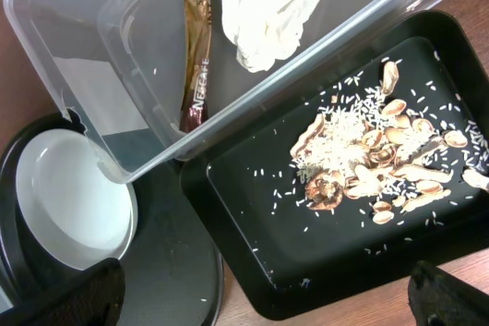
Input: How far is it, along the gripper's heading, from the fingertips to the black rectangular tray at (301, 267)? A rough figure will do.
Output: Around 18 cm forward.
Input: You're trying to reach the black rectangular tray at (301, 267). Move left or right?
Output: Pretty sure it's right.
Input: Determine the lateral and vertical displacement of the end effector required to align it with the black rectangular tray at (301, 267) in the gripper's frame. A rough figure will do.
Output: You'd move 4 cm right and 17 cm down.
